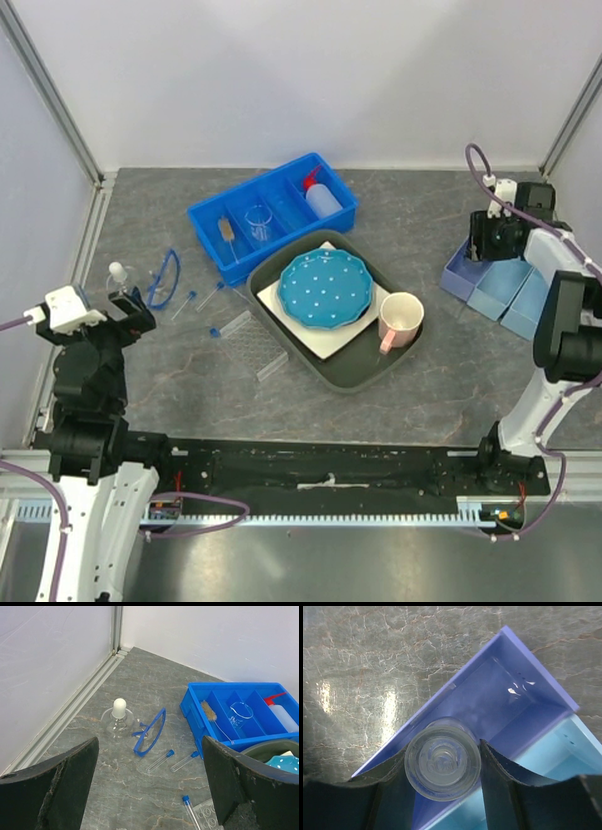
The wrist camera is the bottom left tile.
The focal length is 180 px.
### Should the TCP slide left or right to align with the white-capped bottle @ (119, 718)?
Left

### By how much should the gripper move forward to bring its tips level with the white-capped bottle @ (119, 718)? A rough figure will do.
182 mm

